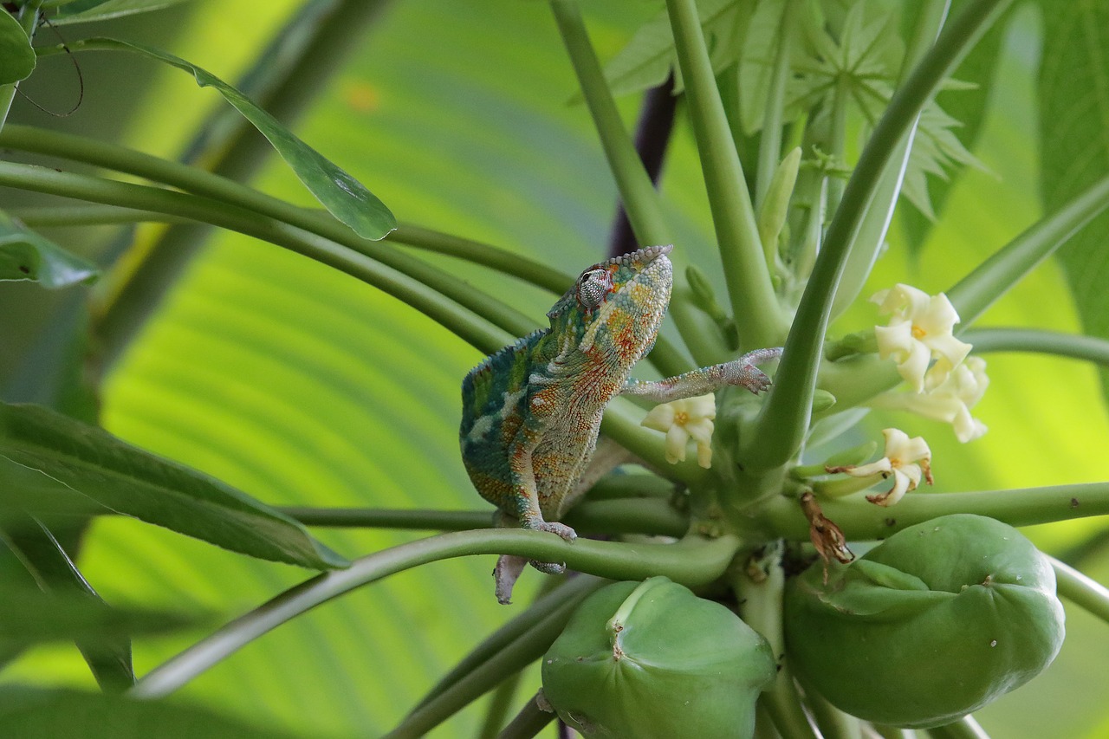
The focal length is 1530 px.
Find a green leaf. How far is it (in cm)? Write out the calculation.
Pixel: (289, 150)
Endpoints: (90, 39), (394, 228)
Size in the image = √((394 - 90)² + (228 - 39)²) = 358 px
Physical size ≈ 13.3 cm
Distance from the camera = focal length × physical size / size in the image = 1530 × 13.3 / 358 = 56.8 cm
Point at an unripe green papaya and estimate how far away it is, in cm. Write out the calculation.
Pixel: (927, 623)
Endpoints: (787, 656), (1053, 592)
Size in the image = √((1053 - 787)² + (656 - 592)²) = 274 px
Physical size ≈ 9.9 cm
Distance from the camera = focal length × physical size / size in the image = 1530 × 9.9 / 274 = 55.3 cm
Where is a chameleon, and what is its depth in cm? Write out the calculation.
Pixel: (573, 395)
Endpoints: (496, 592), (672, 269)
Size in the image = √((672 - 496)² + (592 - 269)²) = 368 px
Physical size ≈ 15.9 cm
Distance from the camera = focal length × physical size / size in the image = 1530 × 15.9 / 368 = 66.1 cm
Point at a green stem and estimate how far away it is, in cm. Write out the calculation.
Pixel: (428, 550)
Endpoints: (131, 692), (735, 537)
Size in the image = √((735 - 131)² + (692 - 537)²) = 624 px
Physical size ≈ 21.0 cm
Distance from the camera = focal length × physical size / size in the image = 1530 × 21.0 / 624 = 51.5 cm
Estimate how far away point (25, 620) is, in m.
0.360
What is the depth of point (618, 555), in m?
0.567
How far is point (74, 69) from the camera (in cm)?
86.9
